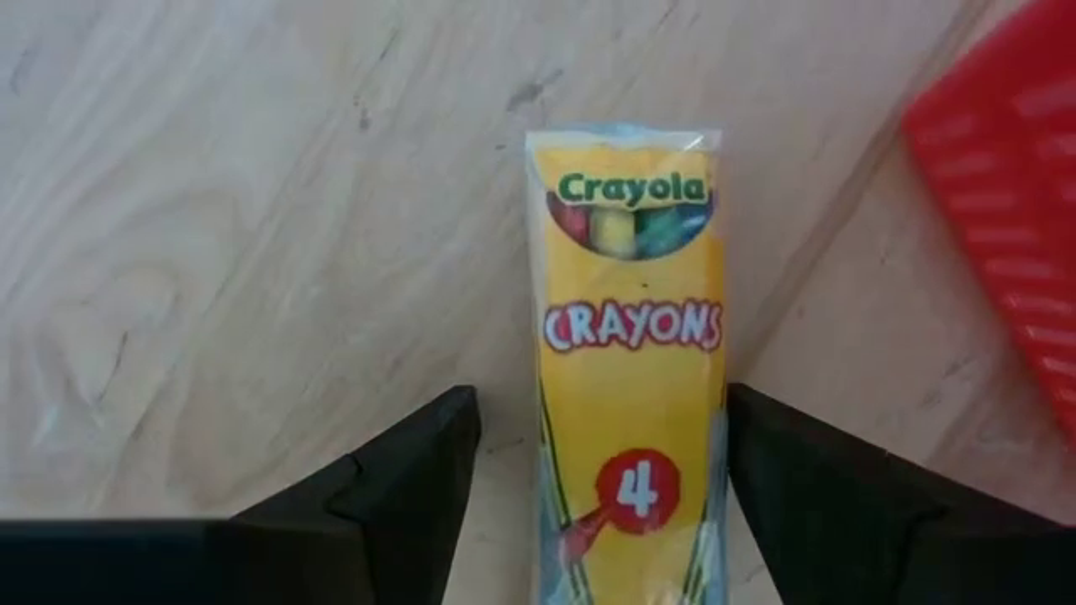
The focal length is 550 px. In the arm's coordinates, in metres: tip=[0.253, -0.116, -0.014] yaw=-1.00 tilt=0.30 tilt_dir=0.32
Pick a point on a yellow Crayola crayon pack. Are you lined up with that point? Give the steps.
Yellow Crayola crayon pack: at (631, 363)
Going straight down, the gripper lands at: (593, 403)
Error right in the picture: about 0.002 m
Error up in the picture: about 0.012 m
Picture right, in the arm's axes = (cos(yaw), sin(yaw)) = (cos(-1.00), sin(-1.00)) = (0.540, -0.841)
Picture up, in the arm's axes = (-sin(yaw), cos(yaw)) = (0.841, 0.540)
Move = error right * picture right + error up * picture up = 0.002 * (0.540, -0.841) + 0.012 * (0.841, 0.540) = (0.011, 0.005) m
Goal = tip + move = (0.253, -0.116) + (0.011, 0.005) = (0.264, -0.111) m
Length of the move = sqrt(0.011^2 + 0.005^2) = 0.012 m
Lined up (within 0.02 m)? 0.012 < 0.02, so yes
